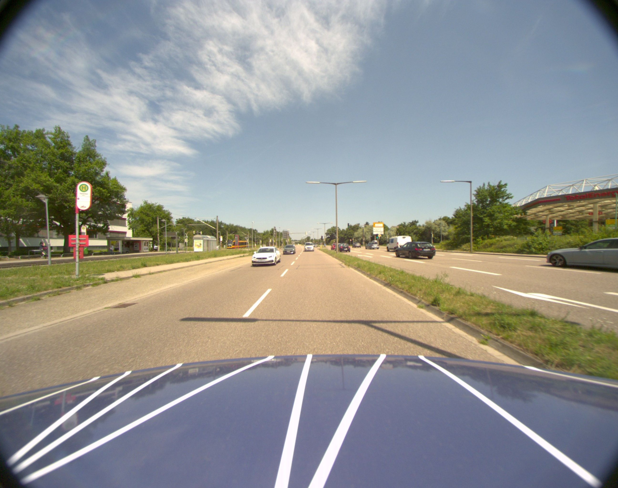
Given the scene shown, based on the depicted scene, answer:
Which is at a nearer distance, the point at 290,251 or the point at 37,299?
the point at 37,299

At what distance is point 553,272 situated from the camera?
1008cm

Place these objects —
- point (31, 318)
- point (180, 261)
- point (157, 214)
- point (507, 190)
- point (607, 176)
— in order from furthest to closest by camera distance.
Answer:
point (157, 214) → point (507, 190) → point (607, 176) → point (180, 261) → point (31, 318)

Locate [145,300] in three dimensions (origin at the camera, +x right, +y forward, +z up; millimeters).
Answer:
(-5522, 7262, -1798)

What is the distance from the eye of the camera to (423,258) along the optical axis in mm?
16118

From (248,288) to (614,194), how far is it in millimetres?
32884

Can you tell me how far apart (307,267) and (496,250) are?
22919mm

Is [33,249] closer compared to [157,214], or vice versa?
[33,249]

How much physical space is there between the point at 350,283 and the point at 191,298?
19.1ft

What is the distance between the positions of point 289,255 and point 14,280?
79.0 ft

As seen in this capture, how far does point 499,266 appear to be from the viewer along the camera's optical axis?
42.0 ft

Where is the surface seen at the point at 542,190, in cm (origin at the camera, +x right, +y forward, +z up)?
(2809, 2630, 683)

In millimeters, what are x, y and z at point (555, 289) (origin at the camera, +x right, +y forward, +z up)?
(7547, 6668, -1330)

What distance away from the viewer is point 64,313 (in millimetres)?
5811

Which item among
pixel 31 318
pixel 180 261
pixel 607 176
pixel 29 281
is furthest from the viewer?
pixel 607 176

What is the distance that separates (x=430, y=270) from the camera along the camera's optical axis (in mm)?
11822

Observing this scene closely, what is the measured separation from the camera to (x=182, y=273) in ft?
43.0

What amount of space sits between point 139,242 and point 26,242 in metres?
12.9

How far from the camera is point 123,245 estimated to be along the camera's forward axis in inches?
1449

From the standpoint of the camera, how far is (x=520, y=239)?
24.9 m

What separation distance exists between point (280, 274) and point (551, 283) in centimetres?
1129

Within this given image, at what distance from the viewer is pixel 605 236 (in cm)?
1589

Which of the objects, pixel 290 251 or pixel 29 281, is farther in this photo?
pixel 290 251
